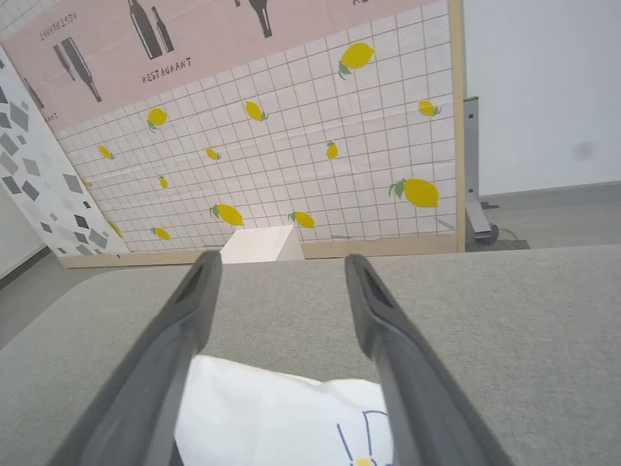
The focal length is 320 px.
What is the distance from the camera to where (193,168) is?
1.001m

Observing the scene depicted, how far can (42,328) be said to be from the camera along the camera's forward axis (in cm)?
47.7

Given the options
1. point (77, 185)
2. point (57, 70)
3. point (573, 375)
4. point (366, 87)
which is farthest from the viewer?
point (77, 185)

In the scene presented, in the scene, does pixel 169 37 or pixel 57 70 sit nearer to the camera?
pixel 169 37

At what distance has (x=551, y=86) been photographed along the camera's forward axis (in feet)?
2.725

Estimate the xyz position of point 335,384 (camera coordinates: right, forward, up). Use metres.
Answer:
(0.021, 0.274, -0.128)

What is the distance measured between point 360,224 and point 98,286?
69.2 centimetres

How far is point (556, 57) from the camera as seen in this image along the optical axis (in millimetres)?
797

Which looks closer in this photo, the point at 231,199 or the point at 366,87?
the point at 366,87

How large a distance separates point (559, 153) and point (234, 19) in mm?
904

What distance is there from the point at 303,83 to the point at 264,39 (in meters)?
0.138

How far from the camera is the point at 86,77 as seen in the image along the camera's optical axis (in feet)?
2.958

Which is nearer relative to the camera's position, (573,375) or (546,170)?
(573,375)

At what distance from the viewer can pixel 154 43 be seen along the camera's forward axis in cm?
80.4

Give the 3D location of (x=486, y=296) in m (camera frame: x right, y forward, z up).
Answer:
(0.168, 0.327, -0.062)

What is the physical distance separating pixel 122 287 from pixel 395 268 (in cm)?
45.0

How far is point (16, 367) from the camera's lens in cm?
40.2

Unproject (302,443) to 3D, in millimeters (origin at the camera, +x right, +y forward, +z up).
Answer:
(-6, 238, -157)

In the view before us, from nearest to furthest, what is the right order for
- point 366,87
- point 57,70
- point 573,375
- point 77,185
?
point 573,375, point 366,87, point 57,70, point 77,185

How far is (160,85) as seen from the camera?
86.6cm

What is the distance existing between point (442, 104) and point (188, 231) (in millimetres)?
907

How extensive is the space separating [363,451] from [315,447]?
3.5cm

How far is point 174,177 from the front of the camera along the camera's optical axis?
40.94 inches
